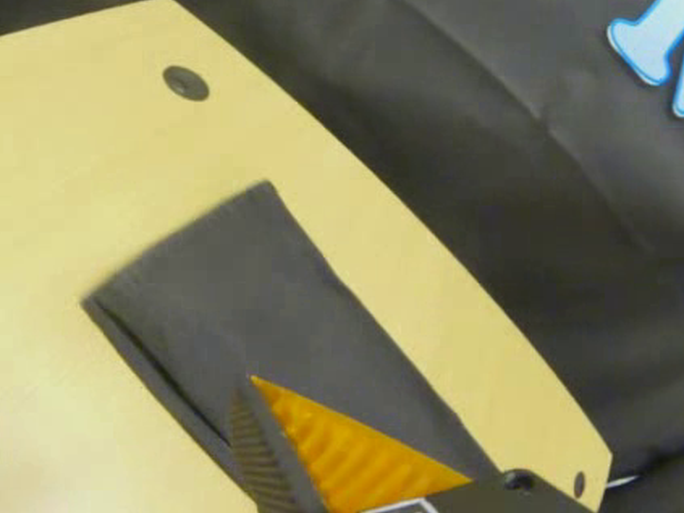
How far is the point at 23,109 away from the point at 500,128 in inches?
27.91

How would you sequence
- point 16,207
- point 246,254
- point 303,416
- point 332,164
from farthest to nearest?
1. point 332,164
2. point 246,254
3. point 16,207
4. point 303,416

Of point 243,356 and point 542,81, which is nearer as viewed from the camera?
point 243,356

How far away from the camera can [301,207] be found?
2.041 ft

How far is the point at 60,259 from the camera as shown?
37.3cm

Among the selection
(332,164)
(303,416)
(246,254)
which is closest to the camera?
(303,416)

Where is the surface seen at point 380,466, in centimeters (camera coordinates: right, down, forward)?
(1.4, 5.5, 11.5)

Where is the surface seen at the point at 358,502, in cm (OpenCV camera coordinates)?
(0.9, 5.8, 10.0)

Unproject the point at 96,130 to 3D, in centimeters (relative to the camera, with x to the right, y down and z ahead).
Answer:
(-24.2, -14.4, 45.9)

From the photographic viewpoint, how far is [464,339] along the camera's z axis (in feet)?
2.434

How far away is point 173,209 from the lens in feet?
1.586

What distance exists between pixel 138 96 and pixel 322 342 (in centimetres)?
37.2

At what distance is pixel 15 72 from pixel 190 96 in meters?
0.226

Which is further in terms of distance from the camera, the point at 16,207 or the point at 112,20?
the point at 112,20

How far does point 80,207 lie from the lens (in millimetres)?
407

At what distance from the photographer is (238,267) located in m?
0.503

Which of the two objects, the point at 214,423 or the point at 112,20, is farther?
the point at 112,20

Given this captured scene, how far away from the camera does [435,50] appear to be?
783 mm

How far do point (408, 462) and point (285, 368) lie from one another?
0.384m

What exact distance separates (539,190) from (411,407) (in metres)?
0.476

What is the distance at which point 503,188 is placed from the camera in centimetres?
86.6

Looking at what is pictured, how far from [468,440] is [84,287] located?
51.9 cm

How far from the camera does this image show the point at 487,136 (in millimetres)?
829
